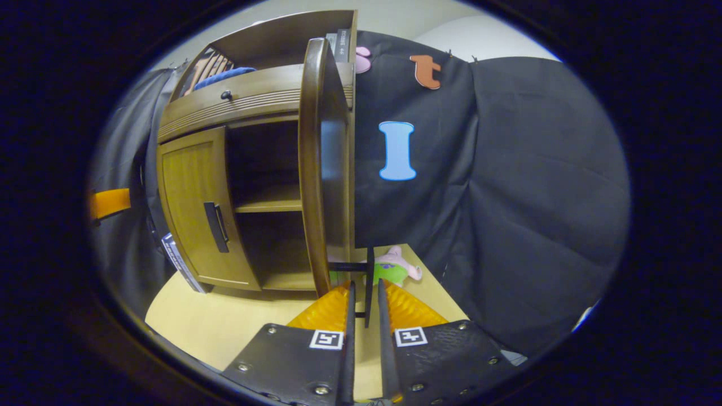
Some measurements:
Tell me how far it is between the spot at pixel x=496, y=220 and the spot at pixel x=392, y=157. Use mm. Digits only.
370

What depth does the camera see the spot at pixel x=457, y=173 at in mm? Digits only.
526

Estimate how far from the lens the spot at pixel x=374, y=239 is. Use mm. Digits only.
551

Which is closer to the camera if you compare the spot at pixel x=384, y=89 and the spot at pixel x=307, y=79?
spot at pixel x=307, y=79

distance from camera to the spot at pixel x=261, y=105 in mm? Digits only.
170

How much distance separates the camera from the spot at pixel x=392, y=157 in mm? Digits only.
492

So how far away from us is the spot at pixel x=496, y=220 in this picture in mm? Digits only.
424

